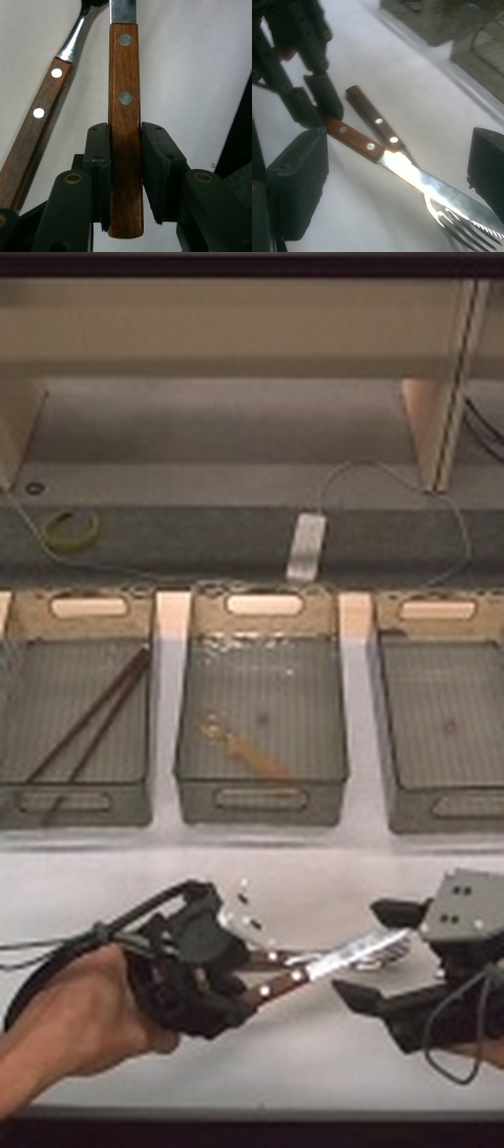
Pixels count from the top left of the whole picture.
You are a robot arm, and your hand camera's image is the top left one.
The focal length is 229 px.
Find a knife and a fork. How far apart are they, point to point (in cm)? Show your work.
Knife: pixel (125, 136), depth ≈ 8.7 cm
Fork: pixel (36, 126), depth ≈ 13.4 cm
Difference in the image plane ≈ 4.9 cm
Depth difference = 13.4 − 8.7 = 4.7 cm
Total distance = √(difference in the image plane² + depth difference²) = √(4.9² + 4.7²) = 6.8 cm
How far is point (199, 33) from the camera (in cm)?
16.0
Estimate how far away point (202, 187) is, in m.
0.061
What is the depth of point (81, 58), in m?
0.152
